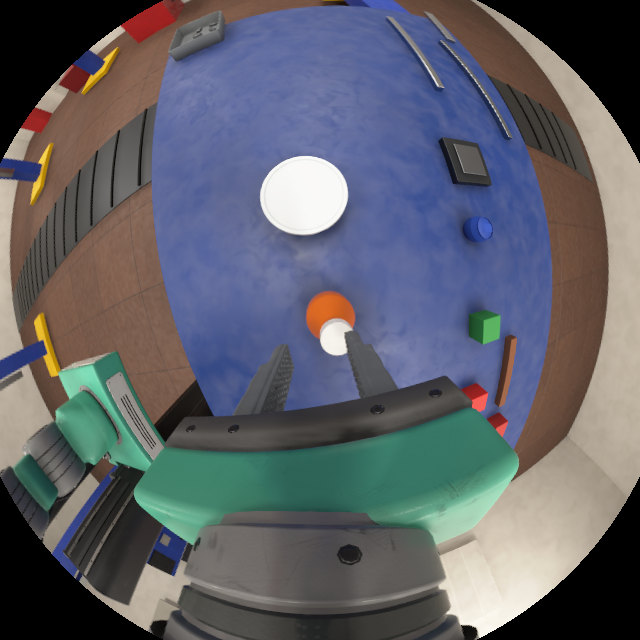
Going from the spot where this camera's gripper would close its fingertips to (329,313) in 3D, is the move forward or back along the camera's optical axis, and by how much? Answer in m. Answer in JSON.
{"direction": "forward", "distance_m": 0.056}

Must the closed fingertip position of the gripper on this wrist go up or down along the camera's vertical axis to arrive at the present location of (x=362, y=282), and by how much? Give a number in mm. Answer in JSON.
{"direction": "up", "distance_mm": 82}

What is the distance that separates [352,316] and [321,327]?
6.2 centimetres

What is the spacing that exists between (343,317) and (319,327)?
0.096ft

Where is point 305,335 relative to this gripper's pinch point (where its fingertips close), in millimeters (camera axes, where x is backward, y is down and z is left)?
(-148, -2, 21)

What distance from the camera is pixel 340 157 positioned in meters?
0.26

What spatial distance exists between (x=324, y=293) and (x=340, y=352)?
106 millimetres

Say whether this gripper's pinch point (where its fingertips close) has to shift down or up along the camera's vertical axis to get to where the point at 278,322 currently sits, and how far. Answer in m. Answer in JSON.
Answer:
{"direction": "up", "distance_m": 0.023}

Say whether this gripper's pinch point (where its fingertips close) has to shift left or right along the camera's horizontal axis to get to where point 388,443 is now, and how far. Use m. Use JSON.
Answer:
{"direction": "right", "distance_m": 0.019}

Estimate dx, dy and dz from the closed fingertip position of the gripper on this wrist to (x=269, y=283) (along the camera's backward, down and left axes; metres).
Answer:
(-0.128, -0.081, 0.074)

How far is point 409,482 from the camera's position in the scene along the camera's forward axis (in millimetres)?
34

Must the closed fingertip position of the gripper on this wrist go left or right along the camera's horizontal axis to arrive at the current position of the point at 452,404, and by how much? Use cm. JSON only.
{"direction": "right", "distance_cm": 4.2}

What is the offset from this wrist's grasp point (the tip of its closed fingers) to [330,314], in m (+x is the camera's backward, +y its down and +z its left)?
(-0.054, -0.032, -0.013)

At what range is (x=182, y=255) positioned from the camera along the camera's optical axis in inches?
11.70

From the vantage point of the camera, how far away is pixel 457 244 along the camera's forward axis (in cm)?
29.4

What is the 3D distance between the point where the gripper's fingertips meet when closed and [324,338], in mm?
22

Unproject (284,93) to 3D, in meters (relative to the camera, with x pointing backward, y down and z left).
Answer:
(-0.223, -0.401, 0.063)

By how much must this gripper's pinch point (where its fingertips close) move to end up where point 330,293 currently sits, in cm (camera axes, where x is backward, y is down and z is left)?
(-9.7, -6.1, -1.5)

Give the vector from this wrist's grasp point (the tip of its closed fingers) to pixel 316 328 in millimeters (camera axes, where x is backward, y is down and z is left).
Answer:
(-68, -16, 3)

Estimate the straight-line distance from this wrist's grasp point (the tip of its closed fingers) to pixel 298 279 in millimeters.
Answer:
156
